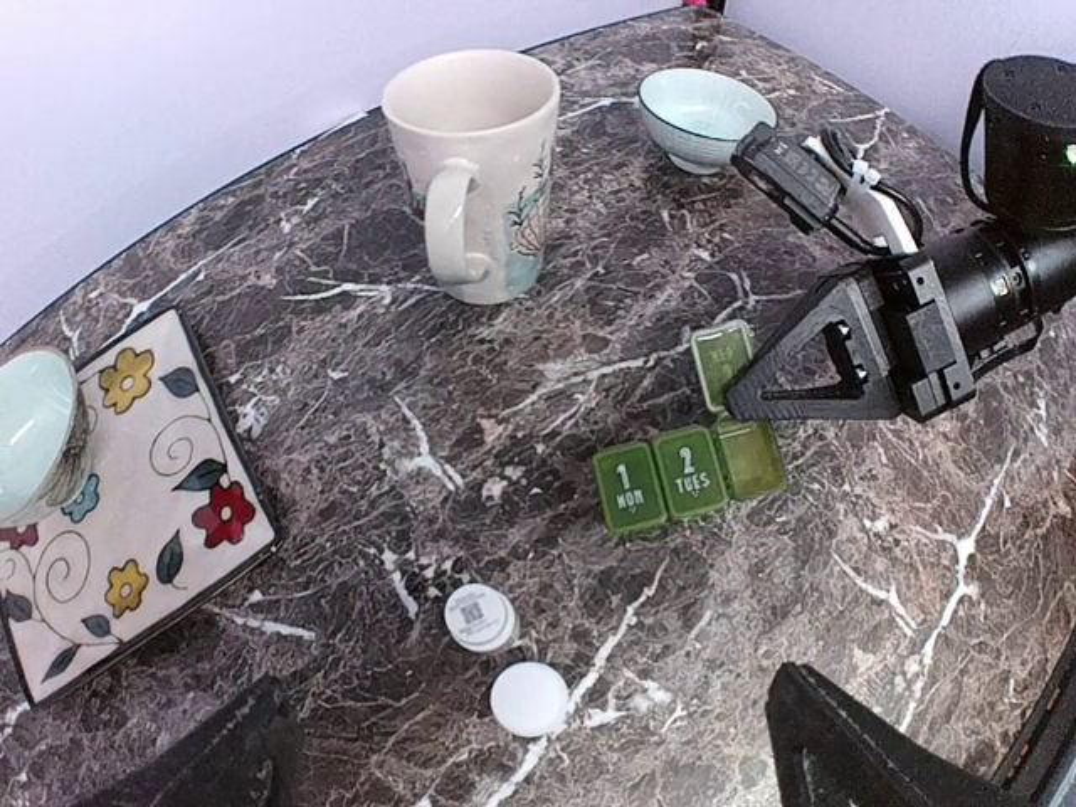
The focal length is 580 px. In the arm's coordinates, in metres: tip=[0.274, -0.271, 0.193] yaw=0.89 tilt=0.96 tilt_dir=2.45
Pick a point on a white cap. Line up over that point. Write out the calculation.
White cap: pixel (528, 698)
Spot straight below the gripper: (533, 714)
Gap right in the picture ≈ -0.001 m
Gap up in the picture ≈ 0.007 m
Picture right, in the arm's axes = (cos(yaw), sin(yaw)) = (cos(0.89), sin(0.89)) = (0.629, 0.777)
Picture up, in the arm's axes = (-sin(yaw), cos(yaw)) = (-0.777, 0.629)
Move = gap right · picture right + gap up · picture up = -0.001 · (0.629, 0.777) + 0.007 · (-0.777, 0.629) = (-0.006, 0.004) m
New position = tip + move = (0.274, -0.271) + (-0.006, 0.004) = (0.268, -0.267) m
Distance to move = √((-0.006)² + 0.004²) = 0.007 m
Lined up already (within 0.02 m)? 0.007 < 0.02, so yes
